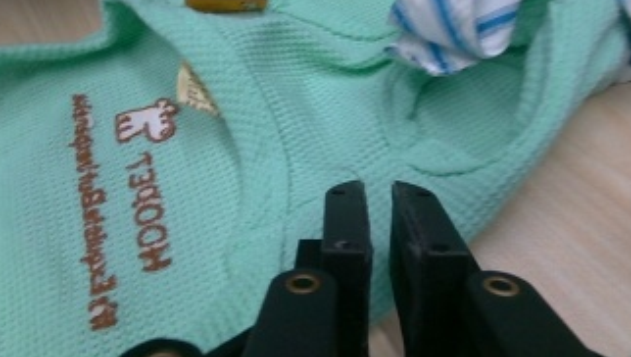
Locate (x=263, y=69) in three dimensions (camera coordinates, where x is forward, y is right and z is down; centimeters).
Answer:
(14.4, -1.7, -3.6)

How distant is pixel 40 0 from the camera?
0.694 ft

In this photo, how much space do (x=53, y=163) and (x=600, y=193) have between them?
0.179 metres

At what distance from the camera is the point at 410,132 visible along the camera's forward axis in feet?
0.422

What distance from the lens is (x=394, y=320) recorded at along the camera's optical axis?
0.094 meters

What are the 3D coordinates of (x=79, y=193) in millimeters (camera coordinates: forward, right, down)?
(138, -75, 5)

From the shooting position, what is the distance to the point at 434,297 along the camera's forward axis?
0.232 feet

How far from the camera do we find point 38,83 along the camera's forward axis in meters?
0.174

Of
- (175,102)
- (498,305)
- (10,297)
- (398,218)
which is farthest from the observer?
(175,102)

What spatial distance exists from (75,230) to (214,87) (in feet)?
0.192

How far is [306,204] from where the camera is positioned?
0.114m

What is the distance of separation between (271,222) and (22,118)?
121 millimetres

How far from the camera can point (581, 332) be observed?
0.108 metres

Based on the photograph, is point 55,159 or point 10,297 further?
point 55,159

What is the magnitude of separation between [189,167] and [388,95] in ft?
0.225

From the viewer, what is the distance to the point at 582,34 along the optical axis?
0.421 ft

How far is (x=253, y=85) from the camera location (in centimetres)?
13.1

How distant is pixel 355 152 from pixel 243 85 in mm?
40

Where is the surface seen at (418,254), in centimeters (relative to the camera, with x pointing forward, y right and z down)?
(7.3, 1.8, 1.3)

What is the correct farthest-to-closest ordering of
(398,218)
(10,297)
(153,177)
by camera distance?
(153,177), (10,297), (398,218)

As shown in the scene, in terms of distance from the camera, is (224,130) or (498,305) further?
(224,130)

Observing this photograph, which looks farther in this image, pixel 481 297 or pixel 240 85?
pixel 240 85
